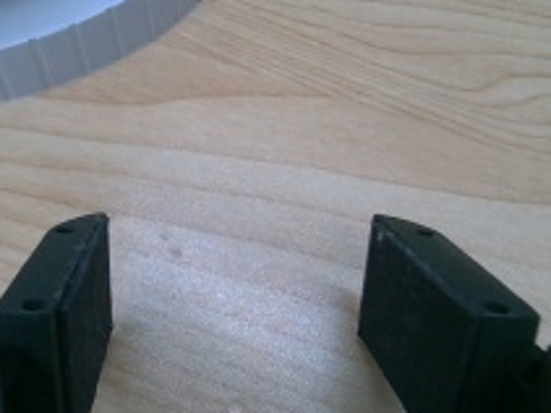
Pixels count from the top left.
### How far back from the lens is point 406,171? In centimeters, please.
about 13.3 cm

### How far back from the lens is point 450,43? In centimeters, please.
about 15.7 cm

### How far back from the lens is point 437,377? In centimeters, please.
about 7.7 cm

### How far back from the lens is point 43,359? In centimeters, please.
about 6.4 cm

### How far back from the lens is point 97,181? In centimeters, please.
about 12.5 cm

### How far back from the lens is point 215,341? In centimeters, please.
about 10.7 cm

